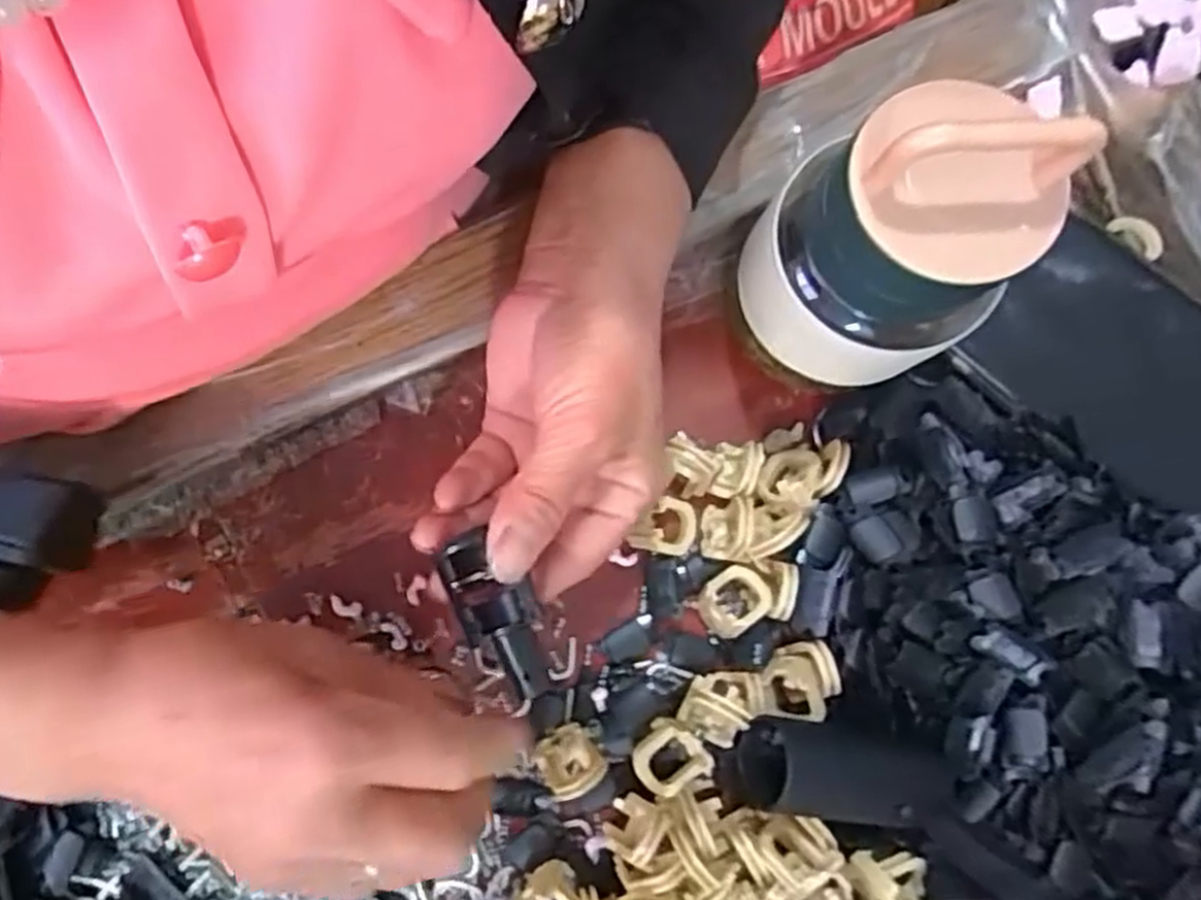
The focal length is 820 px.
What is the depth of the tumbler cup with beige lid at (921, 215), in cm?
25.9
